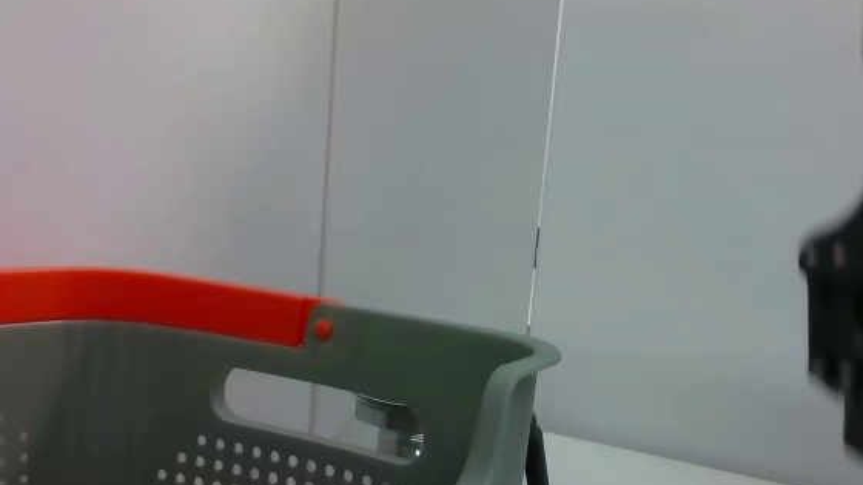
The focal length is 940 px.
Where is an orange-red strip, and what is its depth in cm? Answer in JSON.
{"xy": [36, 294], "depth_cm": 42.4}
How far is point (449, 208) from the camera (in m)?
0.793
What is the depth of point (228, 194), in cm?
56.0
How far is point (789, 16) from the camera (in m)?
0.862
